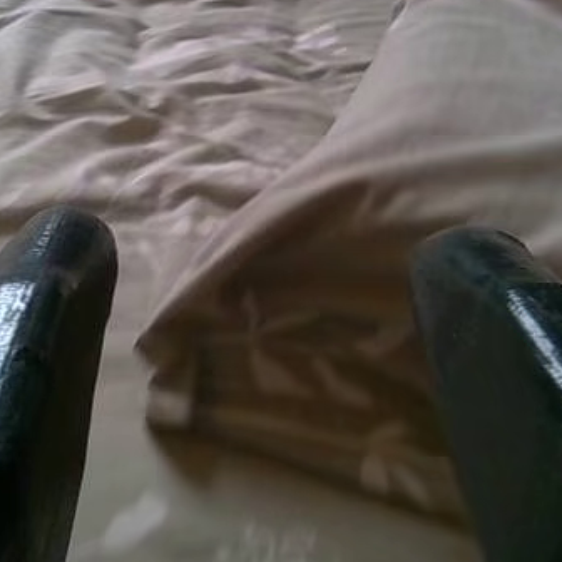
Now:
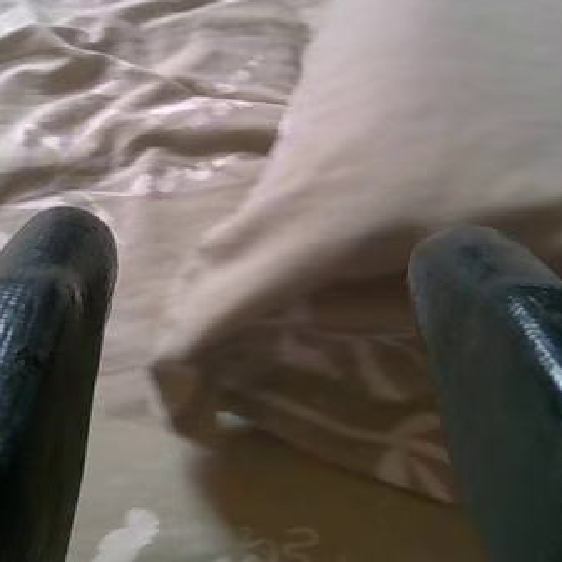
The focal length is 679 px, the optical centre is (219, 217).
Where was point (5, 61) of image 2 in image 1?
[74, 112]
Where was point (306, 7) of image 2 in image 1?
[339, 104]
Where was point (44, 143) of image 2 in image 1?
[101, 180]
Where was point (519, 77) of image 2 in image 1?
[520, 150]
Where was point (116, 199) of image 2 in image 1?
[158, 235]
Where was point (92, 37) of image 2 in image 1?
[151, 103]
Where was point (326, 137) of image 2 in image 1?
[357, 175]
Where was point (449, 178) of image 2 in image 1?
[456, 216]
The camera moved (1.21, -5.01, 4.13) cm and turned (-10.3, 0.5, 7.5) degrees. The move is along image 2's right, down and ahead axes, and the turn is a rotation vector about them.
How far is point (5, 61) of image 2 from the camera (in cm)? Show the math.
Match in image 1: (74, 112)
Lens distortion: small
Corrected for the turn = (74, 112) rotated by (10.3, -0.5, -7.5) degrees = (40, 4)
Parallax in y = 4 - 61 = -57 px
Pixels from centre = 4 - 217 = -213 px
Depth = (focal length * move down - pixels from centre * move ahead) / parallax = (679 * (-5.01) - (-213) * 4.13) / (-57) = (-3401.79 - (-879.69)) / (-57) = -2522.1 / (-57) = 44.2 cm
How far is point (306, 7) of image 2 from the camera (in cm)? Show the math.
Match in image 1: (339, 104)
Lens distortion: small
Corrected for the turn = (339, 104) rotated by (10.3, -0.5, -7.5) degrees = (314, -42)
Parallax in y = -42 - 7 = -49 px
Pixels from centre = -42 - 217 = -259 px
Depth = (focal length * move down - pixels from centre * move ahead) / parallax = (679 * (-5.01) - (-259) * 4.13) / (-49) = (-3401.79 - (-1069.67)) / (-49) = -2332.12 / (-49) = 47.6 cm
